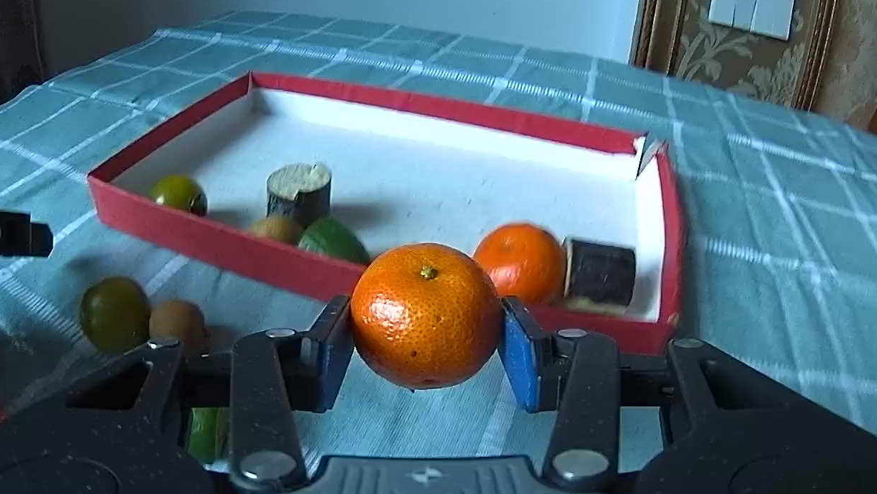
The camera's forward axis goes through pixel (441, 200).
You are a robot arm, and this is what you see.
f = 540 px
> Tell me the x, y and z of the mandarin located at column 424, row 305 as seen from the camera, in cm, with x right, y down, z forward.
(0.0, 2.7, 11.3)
